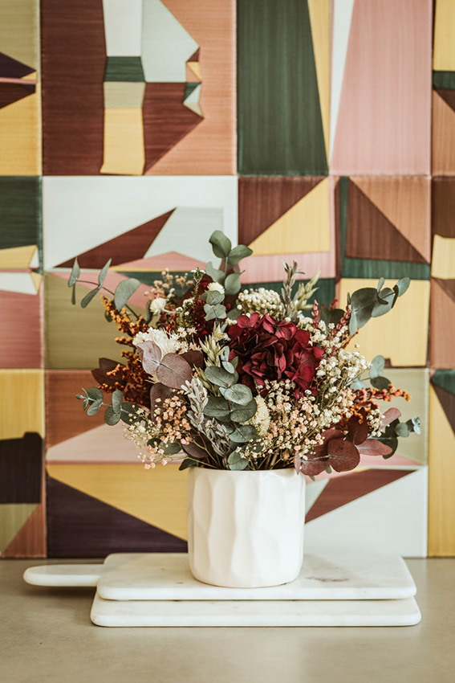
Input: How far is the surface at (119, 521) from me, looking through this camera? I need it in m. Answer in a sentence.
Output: Seen from the camera, the surface at (119, 521) lies at a depth of 1.24 m.
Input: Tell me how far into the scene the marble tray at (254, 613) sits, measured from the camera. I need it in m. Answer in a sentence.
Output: The picture puts the marble tray at (254, 613) at a depth of 1.04 m.
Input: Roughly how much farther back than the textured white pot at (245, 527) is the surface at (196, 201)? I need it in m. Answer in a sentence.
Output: Along the optical axis, the surface at (196, 201) lies beyond the textured white pot at (245, 527) by 0.19 m.
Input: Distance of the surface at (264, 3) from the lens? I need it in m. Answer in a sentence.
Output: In camera coordinates, the surface at (264, 3) has a depth of 1.23 m.
